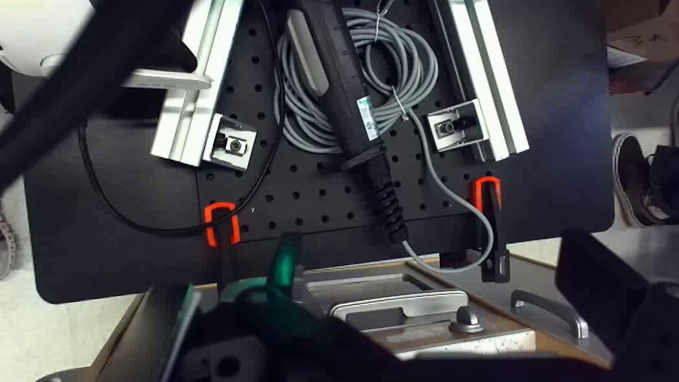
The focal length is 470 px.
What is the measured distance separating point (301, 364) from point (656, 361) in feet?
0.212

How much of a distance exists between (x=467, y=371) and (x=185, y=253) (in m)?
0.404

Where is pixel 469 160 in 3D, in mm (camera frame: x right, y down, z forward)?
(135, -32, 492)

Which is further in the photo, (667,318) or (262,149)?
(262,149)

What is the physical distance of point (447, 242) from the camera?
1.659 ft

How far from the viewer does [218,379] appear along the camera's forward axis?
0.113 metres

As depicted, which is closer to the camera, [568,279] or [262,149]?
[568,279]

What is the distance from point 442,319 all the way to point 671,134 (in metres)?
1.178

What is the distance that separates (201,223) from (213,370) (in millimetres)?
339

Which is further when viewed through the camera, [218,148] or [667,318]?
[218,148]

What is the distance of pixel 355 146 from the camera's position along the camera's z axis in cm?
42.2

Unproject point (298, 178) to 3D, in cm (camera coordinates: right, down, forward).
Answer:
(-4.0, -1.2, 46.2)

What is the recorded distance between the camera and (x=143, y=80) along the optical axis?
375 millimetres

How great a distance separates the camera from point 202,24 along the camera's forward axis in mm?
412

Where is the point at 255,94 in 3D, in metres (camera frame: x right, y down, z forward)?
(-0.079, -0.091, 0.451)

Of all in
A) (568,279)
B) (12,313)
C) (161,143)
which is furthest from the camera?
(12,313)

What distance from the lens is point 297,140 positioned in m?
0.455

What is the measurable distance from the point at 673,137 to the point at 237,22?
5.096 feet

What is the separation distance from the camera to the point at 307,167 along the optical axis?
0.463 meters

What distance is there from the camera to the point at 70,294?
0.437 metres

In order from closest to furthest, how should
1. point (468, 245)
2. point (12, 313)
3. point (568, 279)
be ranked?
point (568, 279) → point (468, 245) → point (12, 313)

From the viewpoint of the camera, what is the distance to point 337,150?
45.7 centimetres

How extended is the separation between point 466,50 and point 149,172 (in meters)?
0.324
